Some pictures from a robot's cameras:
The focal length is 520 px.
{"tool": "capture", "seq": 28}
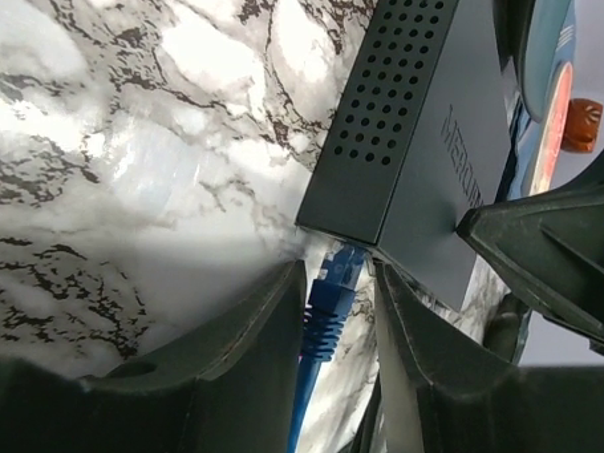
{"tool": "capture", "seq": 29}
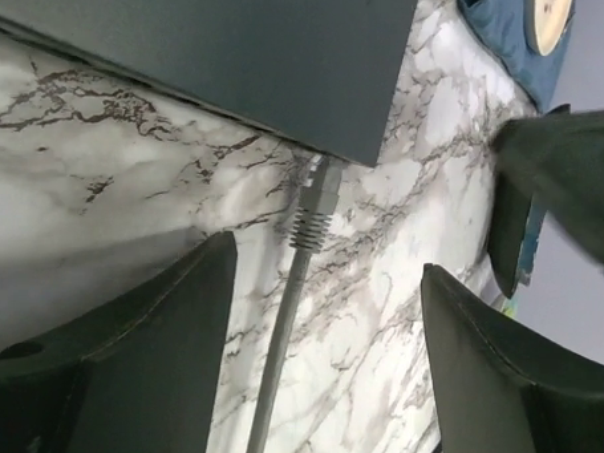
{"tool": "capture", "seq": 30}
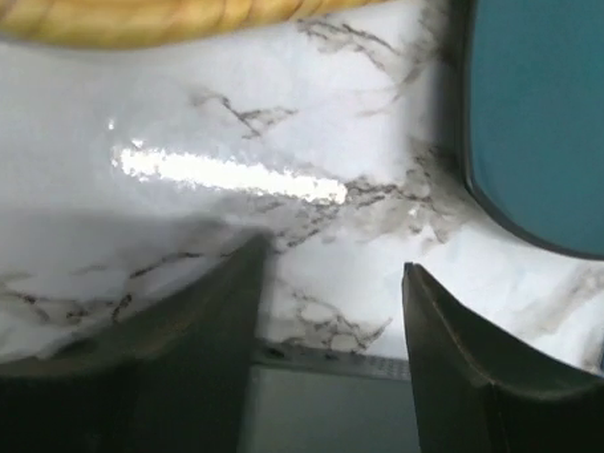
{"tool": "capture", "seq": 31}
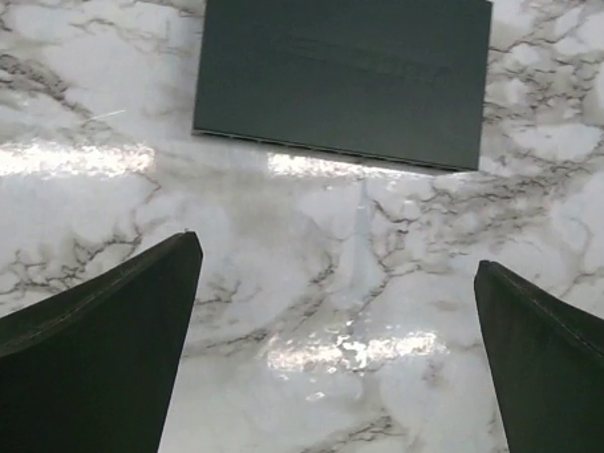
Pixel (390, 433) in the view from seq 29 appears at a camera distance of 15.1 inches.
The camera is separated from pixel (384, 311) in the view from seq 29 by 12.1 inches.
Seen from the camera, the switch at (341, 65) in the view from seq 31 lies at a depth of 10.4 inches.
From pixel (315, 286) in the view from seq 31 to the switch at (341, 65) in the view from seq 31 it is 4.7 inches.
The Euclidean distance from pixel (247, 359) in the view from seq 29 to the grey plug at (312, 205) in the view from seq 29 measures 2.4 inches.
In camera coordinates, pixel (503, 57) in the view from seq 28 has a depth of 12.3 inches.
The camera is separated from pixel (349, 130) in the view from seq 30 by 7.0 inches.
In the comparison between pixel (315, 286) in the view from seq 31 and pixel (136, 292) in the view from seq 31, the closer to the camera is pixel (136, 292) in the view from seq 31.
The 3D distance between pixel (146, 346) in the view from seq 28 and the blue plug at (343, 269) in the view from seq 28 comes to 2.3 inches.
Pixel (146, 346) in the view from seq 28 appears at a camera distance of 4.3 inches.
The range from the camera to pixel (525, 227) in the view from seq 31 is 12.8 inches.
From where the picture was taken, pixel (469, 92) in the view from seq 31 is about 11.2 inches away.
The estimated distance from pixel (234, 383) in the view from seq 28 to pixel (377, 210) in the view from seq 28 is 2.7 inches.
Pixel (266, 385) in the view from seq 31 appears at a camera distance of 11.3 inches.
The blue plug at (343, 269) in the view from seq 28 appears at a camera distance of 5.8 inches.
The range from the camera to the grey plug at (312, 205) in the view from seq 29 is 7.0 inches.
